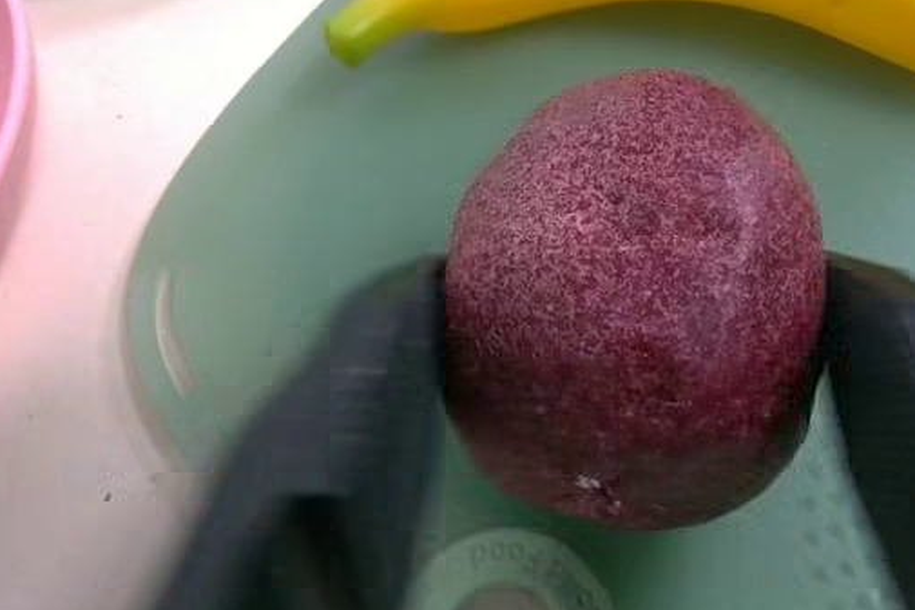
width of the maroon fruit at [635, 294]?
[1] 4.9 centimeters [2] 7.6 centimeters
[1] 4.9 centimeters
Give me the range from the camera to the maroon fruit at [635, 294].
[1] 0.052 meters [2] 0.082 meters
[2] 0.082 meters
